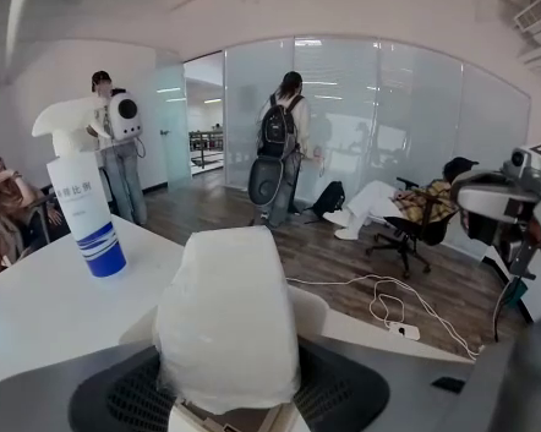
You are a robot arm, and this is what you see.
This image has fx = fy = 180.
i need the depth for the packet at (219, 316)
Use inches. about 2.5 inches
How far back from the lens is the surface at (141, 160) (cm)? about 256.9 centimeters
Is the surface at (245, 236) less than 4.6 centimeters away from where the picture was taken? no
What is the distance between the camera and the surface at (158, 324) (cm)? about 5.7 centimeters
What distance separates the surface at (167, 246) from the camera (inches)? about 11.4 inches
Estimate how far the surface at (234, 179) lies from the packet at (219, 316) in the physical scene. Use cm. about 332.4 centimeters
